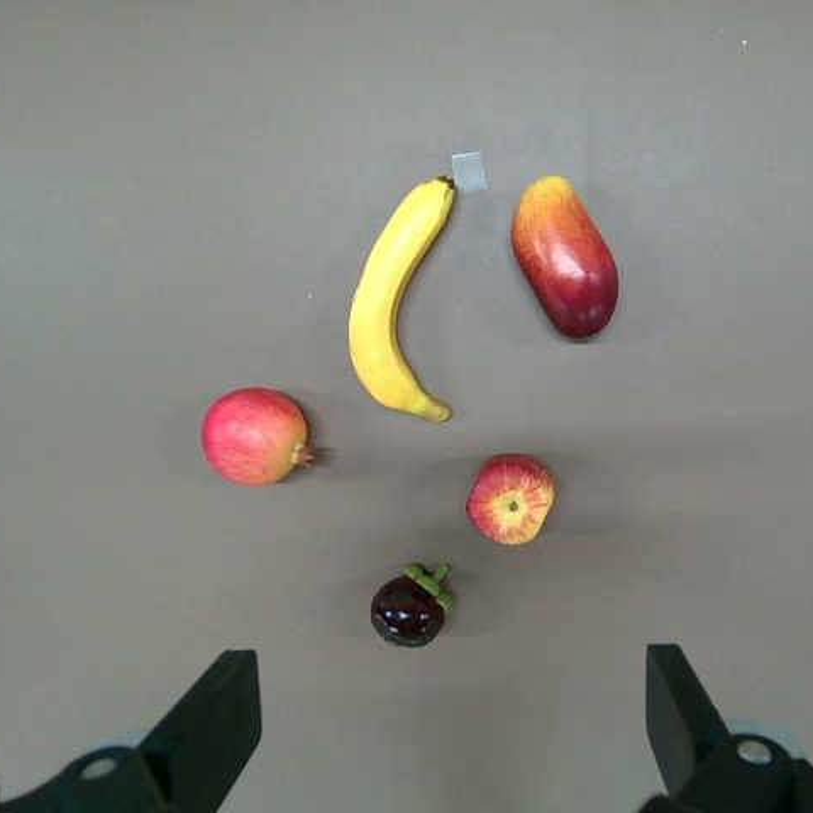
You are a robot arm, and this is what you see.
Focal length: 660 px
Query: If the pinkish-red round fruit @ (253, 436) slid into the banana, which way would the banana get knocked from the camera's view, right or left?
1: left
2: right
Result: 2
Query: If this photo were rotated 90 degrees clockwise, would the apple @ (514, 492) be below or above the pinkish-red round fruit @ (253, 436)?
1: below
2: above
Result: 1
